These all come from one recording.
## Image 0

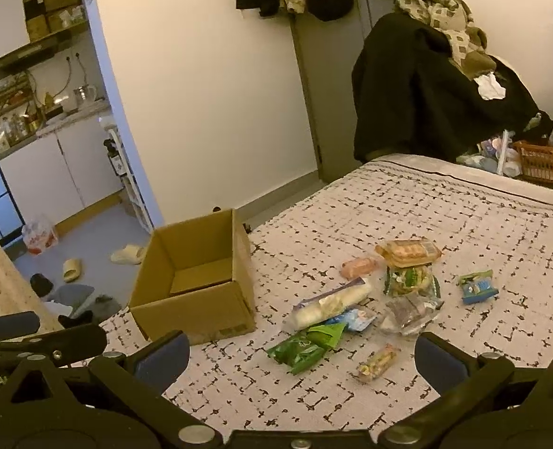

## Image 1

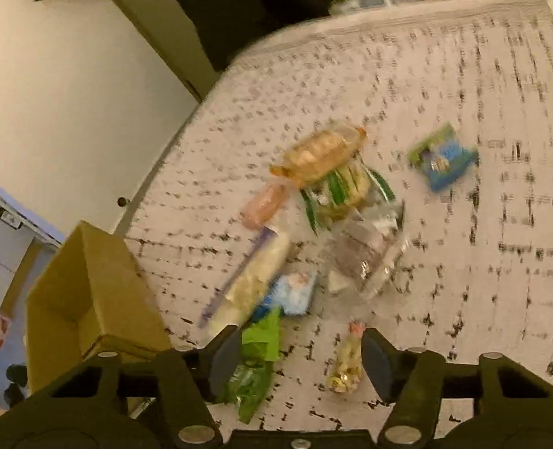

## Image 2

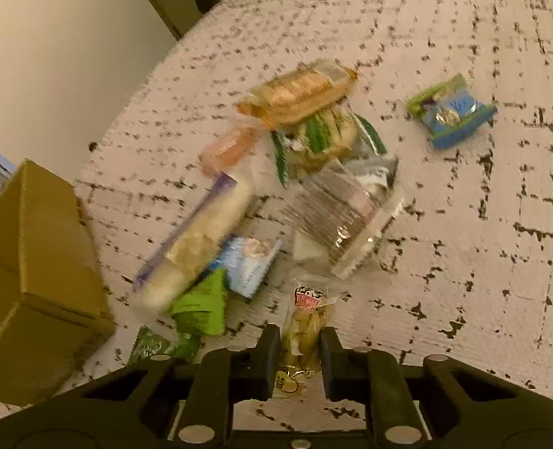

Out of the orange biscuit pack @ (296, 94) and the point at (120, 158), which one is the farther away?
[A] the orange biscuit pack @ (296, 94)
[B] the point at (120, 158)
B
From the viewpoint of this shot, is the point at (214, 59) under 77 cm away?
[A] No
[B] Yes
B
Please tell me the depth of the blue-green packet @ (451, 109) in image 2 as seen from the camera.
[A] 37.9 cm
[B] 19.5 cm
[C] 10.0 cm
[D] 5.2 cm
B
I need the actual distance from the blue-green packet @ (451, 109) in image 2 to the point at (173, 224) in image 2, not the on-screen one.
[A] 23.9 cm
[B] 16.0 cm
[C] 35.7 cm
A
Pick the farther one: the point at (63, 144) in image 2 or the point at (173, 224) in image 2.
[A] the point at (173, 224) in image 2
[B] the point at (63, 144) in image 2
B
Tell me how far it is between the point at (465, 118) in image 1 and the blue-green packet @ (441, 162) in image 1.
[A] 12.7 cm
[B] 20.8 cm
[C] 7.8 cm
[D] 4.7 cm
C
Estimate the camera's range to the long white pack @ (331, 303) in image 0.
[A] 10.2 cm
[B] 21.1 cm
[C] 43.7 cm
C
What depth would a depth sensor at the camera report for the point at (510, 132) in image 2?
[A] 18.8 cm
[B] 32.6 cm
A
